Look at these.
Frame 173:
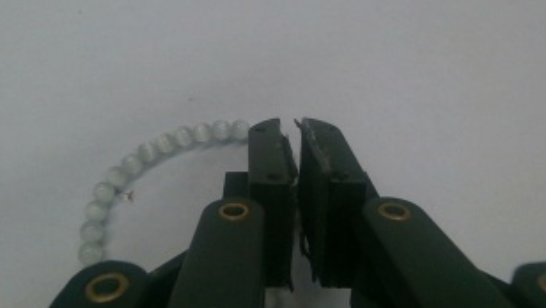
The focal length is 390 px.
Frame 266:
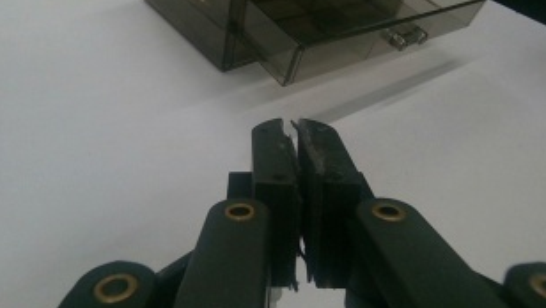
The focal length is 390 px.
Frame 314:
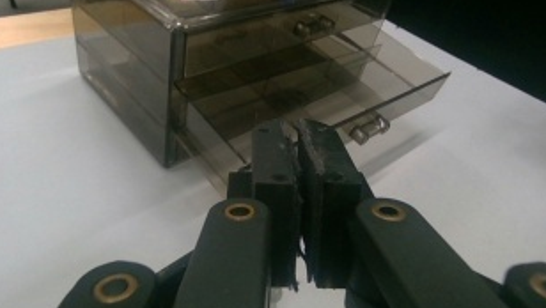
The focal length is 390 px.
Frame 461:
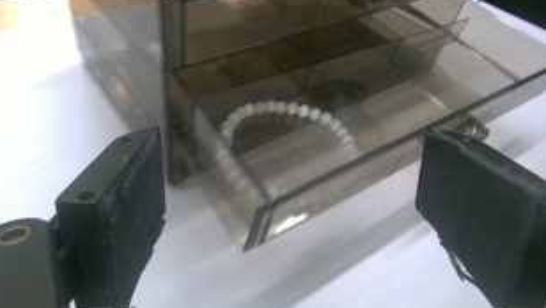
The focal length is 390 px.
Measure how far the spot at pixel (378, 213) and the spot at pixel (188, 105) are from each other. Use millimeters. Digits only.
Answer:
118
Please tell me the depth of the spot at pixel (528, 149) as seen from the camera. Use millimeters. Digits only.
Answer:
269
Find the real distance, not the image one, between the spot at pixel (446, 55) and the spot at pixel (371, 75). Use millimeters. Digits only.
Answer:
77
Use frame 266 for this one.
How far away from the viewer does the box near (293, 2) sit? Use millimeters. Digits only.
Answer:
293
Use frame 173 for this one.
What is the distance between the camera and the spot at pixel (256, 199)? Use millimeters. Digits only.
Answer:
80
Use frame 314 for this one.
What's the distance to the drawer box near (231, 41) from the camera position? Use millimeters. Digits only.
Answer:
229
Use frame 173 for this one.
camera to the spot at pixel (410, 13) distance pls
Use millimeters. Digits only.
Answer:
146
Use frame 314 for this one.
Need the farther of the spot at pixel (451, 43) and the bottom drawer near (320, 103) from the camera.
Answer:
spot at pixel (451, 43)
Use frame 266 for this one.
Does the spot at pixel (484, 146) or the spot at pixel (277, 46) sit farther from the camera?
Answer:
spot at pixel (484, 146)
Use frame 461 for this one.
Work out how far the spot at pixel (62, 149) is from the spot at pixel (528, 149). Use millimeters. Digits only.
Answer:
297
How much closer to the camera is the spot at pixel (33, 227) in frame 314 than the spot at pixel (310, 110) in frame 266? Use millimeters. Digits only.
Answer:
77
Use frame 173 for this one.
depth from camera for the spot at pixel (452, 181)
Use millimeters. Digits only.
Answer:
115
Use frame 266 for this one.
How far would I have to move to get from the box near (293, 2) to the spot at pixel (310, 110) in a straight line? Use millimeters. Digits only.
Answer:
84
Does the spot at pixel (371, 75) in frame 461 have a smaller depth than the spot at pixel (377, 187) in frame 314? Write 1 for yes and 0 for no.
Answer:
1
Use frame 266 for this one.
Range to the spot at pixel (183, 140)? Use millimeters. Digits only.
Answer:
242
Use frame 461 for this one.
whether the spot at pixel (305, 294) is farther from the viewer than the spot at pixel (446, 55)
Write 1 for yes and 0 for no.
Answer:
0
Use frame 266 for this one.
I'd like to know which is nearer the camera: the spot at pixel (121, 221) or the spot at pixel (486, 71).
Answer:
spot at pixel (121, 221)
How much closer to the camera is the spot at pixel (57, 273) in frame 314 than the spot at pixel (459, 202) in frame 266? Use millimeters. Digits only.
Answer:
54
